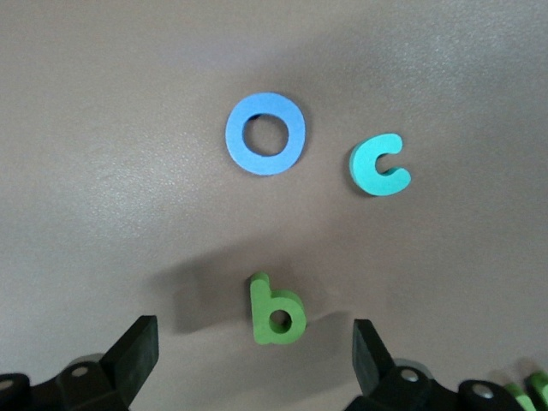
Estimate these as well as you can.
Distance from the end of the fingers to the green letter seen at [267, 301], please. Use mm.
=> About 26 millimeters from the green letter seen at [267, 301].
